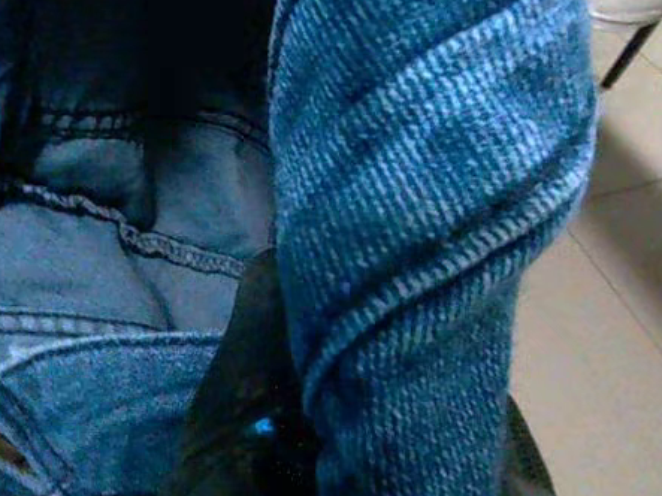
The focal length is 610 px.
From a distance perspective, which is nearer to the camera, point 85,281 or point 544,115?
point 544,115

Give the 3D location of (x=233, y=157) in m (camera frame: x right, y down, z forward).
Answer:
(-0.029, -0.027, 0.180)

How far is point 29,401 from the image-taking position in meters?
0.12

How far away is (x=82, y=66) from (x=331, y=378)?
0.13 meters

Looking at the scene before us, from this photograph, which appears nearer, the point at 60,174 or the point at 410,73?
the point at 410,73

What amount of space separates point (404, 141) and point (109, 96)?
0.426 ft

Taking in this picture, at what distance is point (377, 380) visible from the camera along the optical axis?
5.5 centimetres

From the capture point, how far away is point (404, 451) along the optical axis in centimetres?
5.5

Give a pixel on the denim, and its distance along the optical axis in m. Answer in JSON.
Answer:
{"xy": [426, 174], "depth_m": 0.055}

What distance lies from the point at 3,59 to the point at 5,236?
49mm

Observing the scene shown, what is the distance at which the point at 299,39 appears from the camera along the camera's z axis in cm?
6.0

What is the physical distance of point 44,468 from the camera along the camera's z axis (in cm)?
12.0

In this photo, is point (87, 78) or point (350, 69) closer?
point (350, 69)

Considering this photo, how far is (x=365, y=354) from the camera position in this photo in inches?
2.18

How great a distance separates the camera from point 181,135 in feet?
0.58

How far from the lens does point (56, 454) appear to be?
120mm

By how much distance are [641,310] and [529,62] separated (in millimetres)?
1121

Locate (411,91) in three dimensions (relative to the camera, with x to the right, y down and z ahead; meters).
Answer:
(0.007, -0.014, 0.055)
